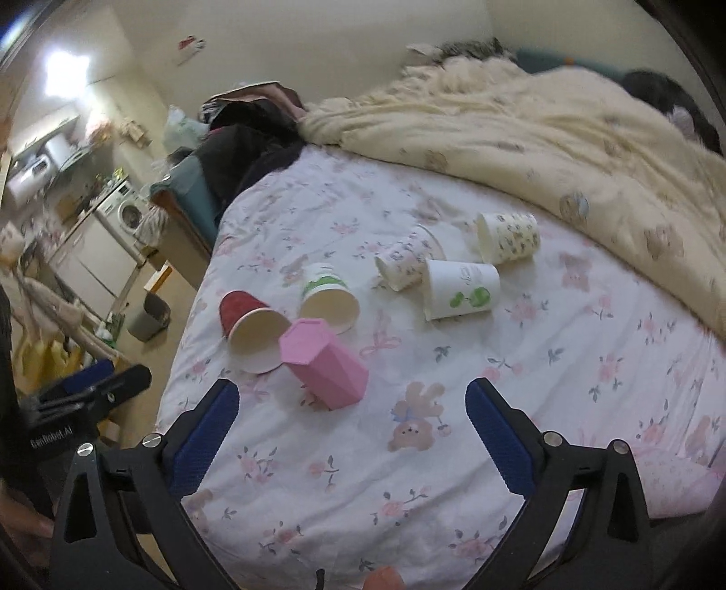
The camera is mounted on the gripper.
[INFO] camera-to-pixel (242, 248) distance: 54.1 cm
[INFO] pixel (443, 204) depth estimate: 43.7 cm
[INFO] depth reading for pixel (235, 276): 48.5 cm
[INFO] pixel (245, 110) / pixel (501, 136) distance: 103.0 cm
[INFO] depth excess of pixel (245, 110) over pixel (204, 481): 67.7 cm
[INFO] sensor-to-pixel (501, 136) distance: 40.6 cm
